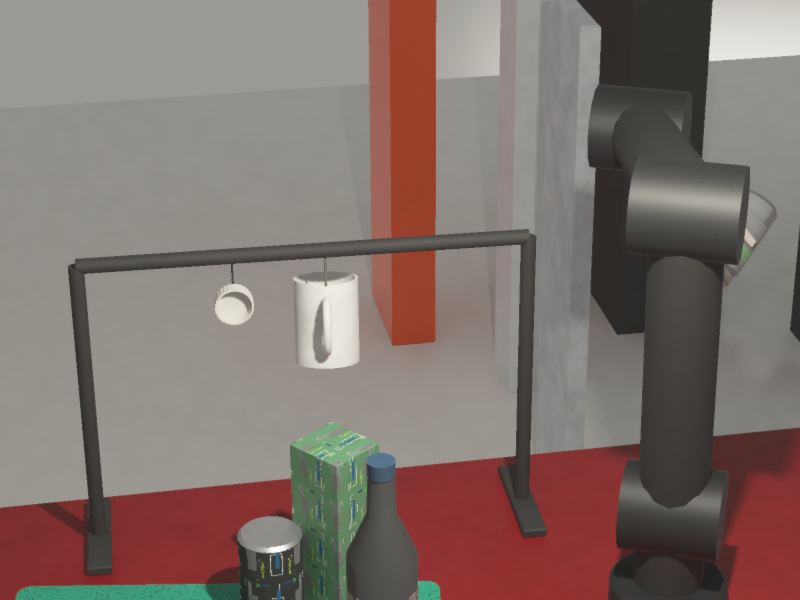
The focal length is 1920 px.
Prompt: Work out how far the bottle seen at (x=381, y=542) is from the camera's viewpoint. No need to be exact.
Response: 198 centimetres.

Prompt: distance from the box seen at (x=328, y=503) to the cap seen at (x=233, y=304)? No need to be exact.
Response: 27 centimetres.

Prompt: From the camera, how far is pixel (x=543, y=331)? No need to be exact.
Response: 393 centimetres.

